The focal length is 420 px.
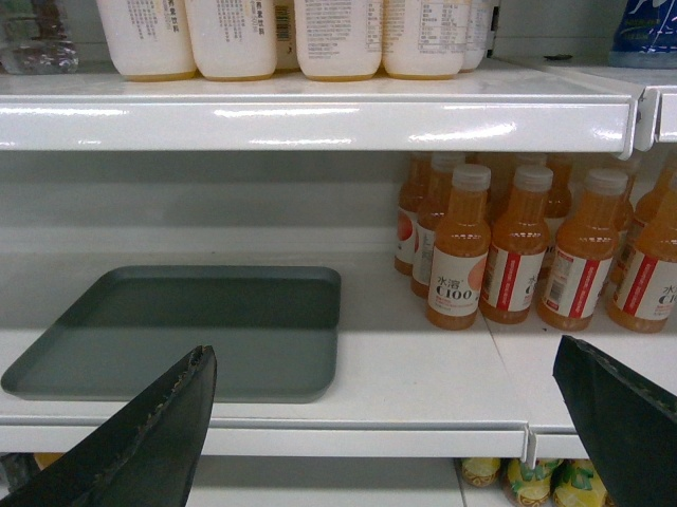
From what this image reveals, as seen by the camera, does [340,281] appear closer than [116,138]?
No

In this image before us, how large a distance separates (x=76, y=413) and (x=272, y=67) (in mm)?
369

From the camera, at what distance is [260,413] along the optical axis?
40.7cm

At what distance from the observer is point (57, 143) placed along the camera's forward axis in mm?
263

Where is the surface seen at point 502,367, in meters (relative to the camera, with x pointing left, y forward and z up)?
(-0.172, 0.467, -0.116)

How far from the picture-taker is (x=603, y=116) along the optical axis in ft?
0.83

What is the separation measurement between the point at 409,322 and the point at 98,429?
0.48 metres

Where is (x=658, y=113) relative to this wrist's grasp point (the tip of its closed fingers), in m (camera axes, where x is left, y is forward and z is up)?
(-0.174, 0.148, 0.111)

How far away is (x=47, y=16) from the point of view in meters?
0.39

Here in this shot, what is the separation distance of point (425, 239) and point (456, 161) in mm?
103

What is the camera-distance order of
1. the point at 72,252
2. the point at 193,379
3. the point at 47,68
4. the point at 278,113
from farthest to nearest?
the point at 72,252, the point at 47,68, the point at 278,113, the point at 193,379

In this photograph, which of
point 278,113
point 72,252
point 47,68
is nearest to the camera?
point 278,113

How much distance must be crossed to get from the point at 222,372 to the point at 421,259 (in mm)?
278

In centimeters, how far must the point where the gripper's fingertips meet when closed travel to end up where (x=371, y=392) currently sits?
34.7

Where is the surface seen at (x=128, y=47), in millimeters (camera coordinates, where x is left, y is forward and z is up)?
(158, 306, 157)

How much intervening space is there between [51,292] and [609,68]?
2.405 ft

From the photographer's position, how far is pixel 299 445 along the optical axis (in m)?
0.40

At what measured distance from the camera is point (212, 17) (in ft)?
0.96

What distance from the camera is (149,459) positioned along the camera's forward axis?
0.235 ft

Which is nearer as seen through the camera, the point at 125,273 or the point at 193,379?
the point at 193,379

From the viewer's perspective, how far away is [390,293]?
0.59 metres

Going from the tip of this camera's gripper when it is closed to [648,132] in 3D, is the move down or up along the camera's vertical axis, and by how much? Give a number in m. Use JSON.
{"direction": "up", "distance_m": 0.100}

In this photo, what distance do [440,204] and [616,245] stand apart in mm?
202

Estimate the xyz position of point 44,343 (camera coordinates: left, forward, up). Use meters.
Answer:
(0.345, 0.483, -0.093)

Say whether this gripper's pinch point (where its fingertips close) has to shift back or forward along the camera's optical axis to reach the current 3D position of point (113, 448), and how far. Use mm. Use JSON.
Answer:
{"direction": "back", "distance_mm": 34}

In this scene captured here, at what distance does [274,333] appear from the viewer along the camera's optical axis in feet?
1.65

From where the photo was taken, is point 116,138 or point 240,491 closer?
point 116,138
